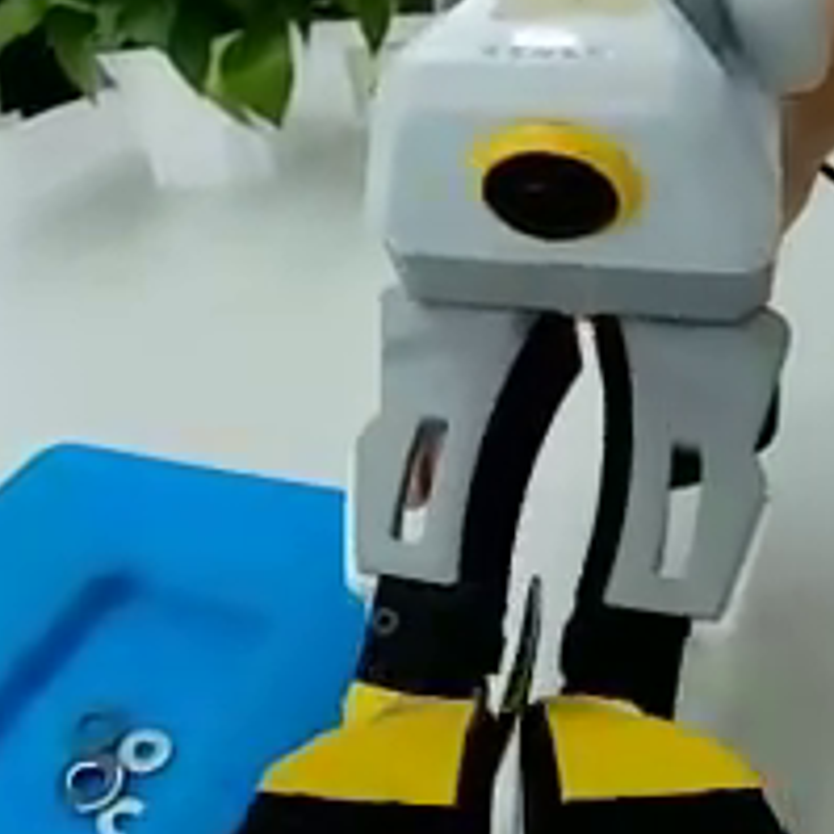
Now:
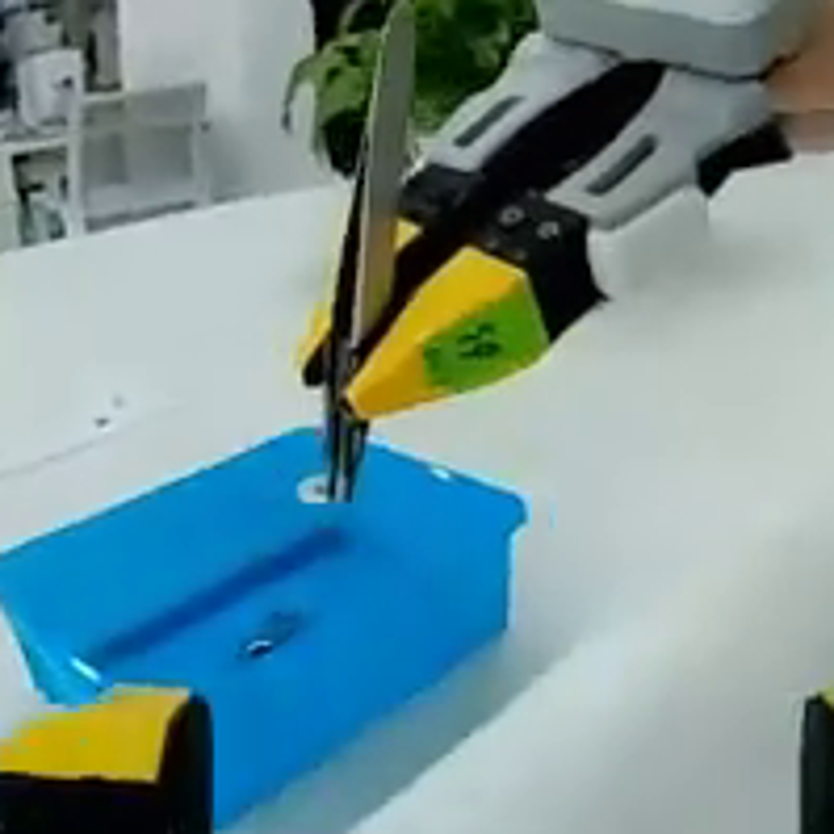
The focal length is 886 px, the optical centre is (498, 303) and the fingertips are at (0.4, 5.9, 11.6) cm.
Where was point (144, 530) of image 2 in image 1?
out of view
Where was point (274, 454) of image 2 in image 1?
[18, 494]
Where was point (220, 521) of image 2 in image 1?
out of view
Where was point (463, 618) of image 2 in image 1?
[316, 671]
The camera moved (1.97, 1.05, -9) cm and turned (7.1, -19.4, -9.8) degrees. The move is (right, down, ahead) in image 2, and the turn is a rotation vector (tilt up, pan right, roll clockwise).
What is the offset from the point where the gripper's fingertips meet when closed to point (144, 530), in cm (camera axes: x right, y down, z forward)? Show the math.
Match in image 1: out of view, so can't triangulate
Depth by eye ≈ 31.3 cm
Right of the camera ≈ -13.6 cm
Down from the camera ≈ 8.7 cm
From the fingertips = (right, down, depth) − fingertips = (-13.6, 8.7, 31.3) − (0.4, 5.9, 11.6) = (-14.0, 2.8, 19.7) cm
If I closed now, would that point be between the fingertips? no
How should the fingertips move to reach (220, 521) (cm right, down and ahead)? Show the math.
Match in image 1: out of view, so can't triangulate
Depth by eye ≈ 34.0 cm
Right of the camera ≈ -11.3 cm
Down from the camera ≈ 8.9 cm
From the fingertips = (right, down, depth) − fingertips = (-11.3, 8.9, 34.0) − (0.4, 5.9, 11.6) = (-11.7, 3.0, 22.4) cm
If I closed now, would that point be between the fingertips? no
